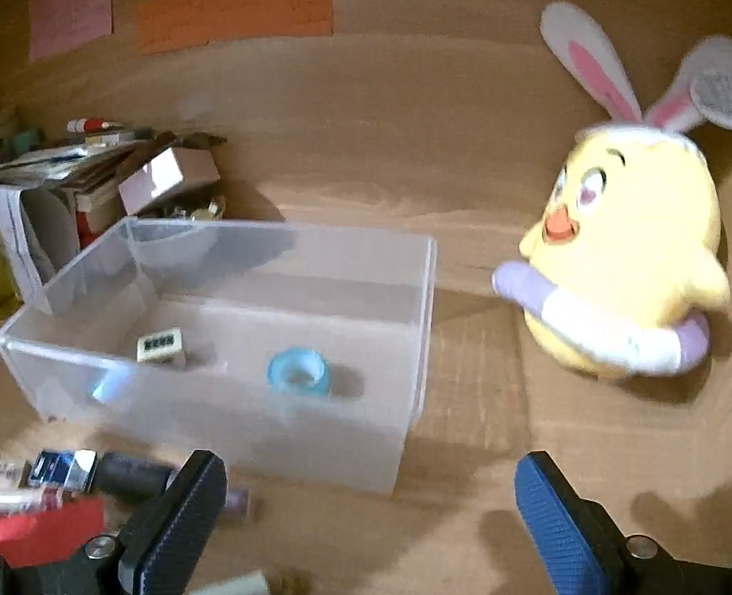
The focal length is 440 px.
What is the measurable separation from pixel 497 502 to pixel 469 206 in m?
0.26

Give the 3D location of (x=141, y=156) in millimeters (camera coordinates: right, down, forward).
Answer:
(-197, -129, 337)

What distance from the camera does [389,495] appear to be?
0.21 meters

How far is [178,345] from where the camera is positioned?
28.0cm

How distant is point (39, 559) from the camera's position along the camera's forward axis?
5.40 inches

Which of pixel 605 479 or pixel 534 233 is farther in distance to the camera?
pixel 534 233

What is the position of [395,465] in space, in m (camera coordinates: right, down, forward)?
(0.014, 0.080, 0.197)

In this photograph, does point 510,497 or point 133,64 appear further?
point 133,64

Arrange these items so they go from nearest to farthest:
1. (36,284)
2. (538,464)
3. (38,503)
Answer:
(538,464) < (38,503) < (36,284)

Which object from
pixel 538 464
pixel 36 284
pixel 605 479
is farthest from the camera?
pixel 36 284

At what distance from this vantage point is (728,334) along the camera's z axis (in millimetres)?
222

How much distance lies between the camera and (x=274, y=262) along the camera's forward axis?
325mm

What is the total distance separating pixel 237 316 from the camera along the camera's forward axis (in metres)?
0.34

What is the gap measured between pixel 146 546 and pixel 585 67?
36.2cm

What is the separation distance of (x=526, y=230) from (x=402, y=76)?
0.580 ft

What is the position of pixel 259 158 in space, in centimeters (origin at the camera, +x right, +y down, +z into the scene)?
(-10.2, -13.5, 39.7)

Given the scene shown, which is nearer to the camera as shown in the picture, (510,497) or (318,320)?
(510,497)

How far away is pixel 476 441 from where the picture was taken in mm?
245

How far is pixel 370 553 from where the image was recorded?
0.610 feet

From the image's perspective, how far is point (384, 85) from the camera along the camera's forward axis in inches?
13.40

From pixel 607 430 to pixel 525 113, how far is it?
25.4 cm

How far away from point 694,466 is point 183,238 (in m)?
0.41

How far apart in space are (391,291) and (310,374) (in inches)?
3.60
